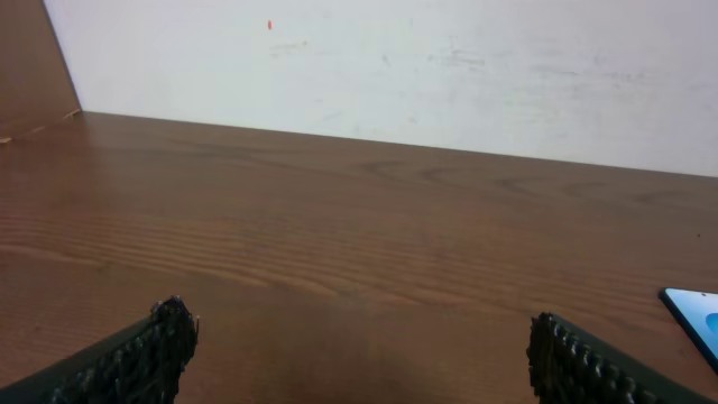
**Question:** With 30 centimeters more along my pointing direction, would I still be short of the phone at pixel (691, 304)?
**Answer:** No.

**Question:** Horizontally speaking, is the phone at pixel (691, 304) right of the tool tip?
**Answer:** Yes.

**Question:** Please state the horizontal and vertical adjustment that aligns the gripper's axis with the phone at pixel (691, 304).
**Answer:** 30.2 centimeters right and 15.8 centimeters down.

